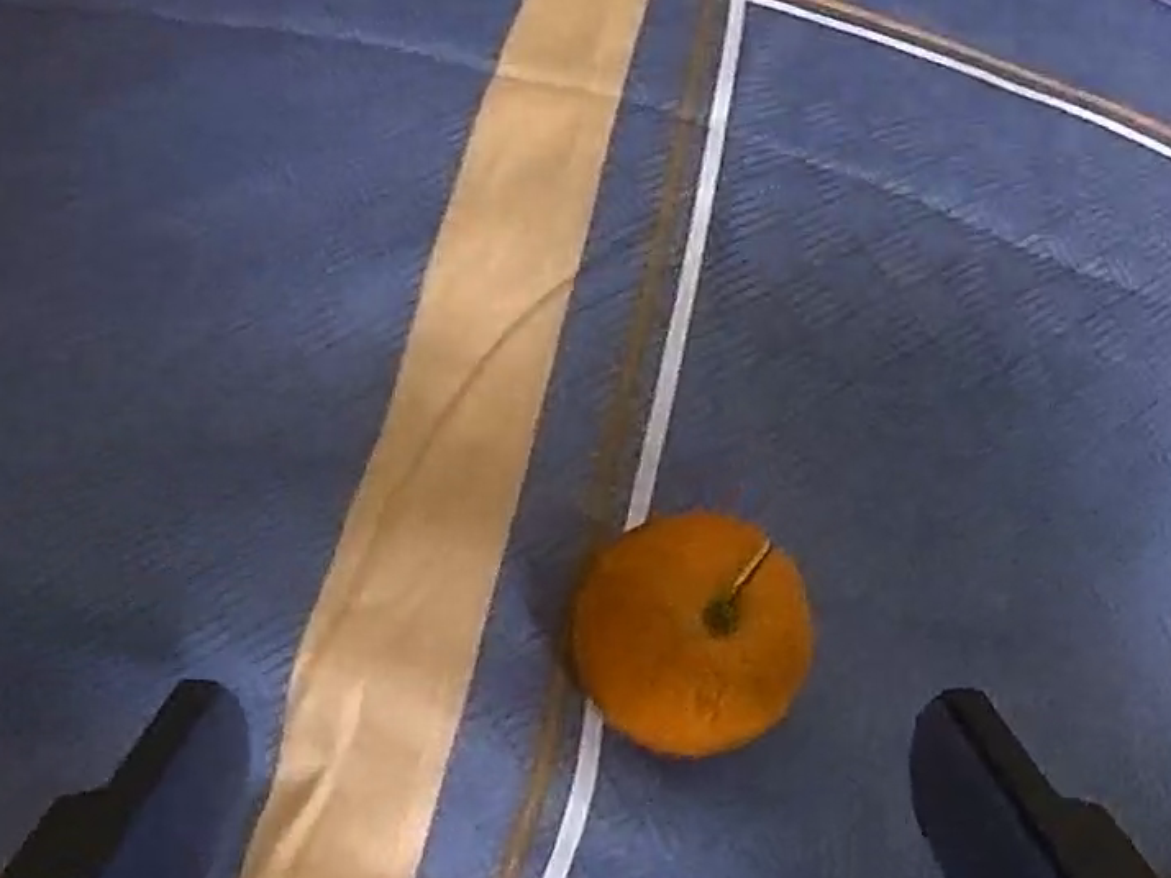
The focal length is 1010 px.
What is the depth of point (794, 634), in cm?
13.7
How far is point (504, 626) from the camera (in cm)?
15.3
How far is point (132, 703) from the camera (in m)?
0.141
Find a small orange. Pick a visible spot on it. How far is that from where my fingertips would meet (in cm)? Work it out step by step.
Where the fingertips would meet: at (567, 676), depth ≈ 13.1 cm
Small orange: at (686, 627), depth ≈ 13.3 cm
Forward = object depth - fingertip depth = 13.3 - 13.1 = 0.2 cm
Right of the fingertips ≈ 1.6 cm
Down from the fingertips ≈ -0.6 cm
Straight-line distance = sqrt(forward^2 + right^2 + down^2) = sqrt(0.2^2 + 1.6^2 + (-0.6)^2) = 1.7 cm
